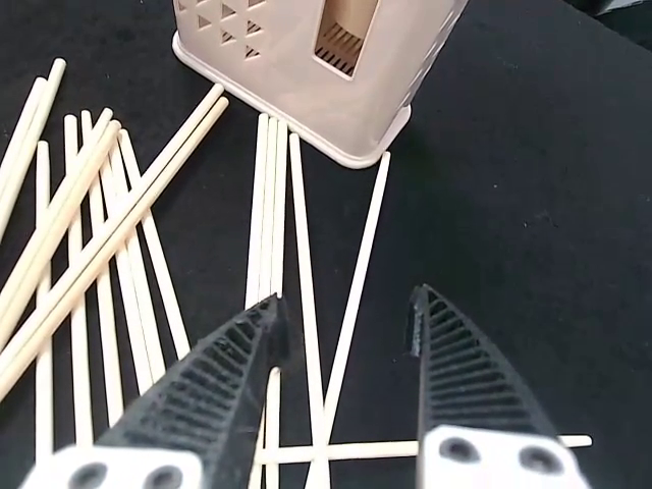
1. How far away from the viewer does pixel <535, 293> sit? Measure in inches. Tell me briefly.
Pixel <535, 293> sits 9.3 inches from the camera.
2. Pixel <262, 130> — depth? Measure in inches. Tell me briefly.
The range from the camera to pixel <262, 130> is 9.8 inches.
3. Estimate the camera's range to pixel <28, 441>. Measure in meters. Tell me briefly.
Relative to the camera, pixel <28, 441> sits at a depth of 0.177 meters.
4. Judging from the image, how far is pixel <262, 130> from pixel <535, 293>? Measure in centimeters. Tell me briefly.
The distance of pixel <262, 130> from pixel <535, 293> is about 16.6 centimeters.
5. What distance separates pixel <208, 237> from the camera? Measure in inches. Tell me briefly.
The range from the camera to pixel <208, 237> is 8.7 inches.
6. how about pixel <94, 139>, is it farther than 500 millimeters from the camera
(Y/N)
N
